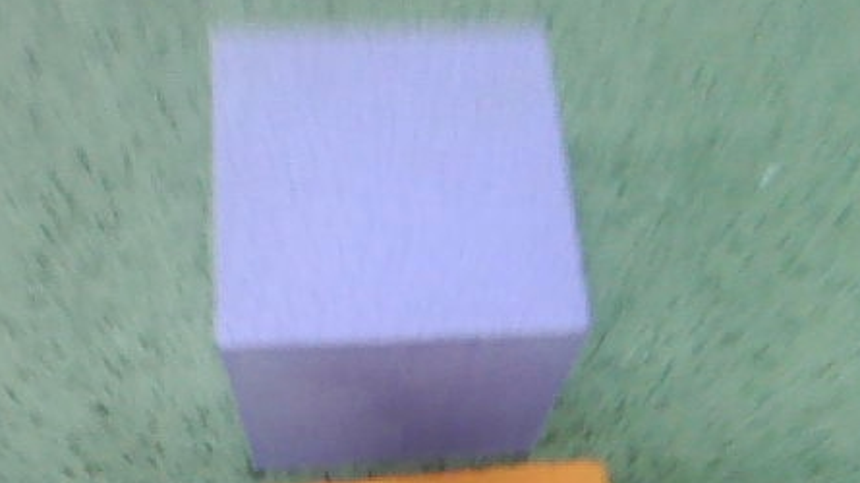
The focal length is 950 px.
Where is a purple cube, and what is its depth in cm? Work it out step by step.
Position in the image: (402, 313)
Edges: (217, 249), (577, 243)
Size in the image = sqrt((577 - 217)^2 + (249 - 243)^2) = 360 px
Real size ≈ 6.0 cm
Distance from the camera = focal length * real size / size in the image = 950 * 6.0 / 360 = 15.8 cm
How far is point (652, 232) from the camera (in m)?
0.234
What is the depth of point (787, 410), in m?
0.218
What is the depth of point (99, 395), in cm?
20.7
